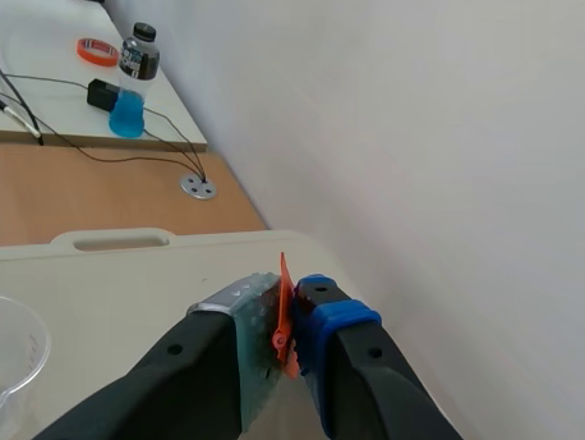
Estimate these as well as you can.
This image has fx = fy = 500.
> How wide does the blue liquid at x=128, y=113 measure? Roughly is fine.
6 centimetres.
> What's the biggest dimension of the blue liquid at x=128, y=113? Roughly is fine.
9 centimetres.
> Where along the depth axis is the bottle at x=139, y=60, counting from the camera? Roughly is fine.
91 centimetres.
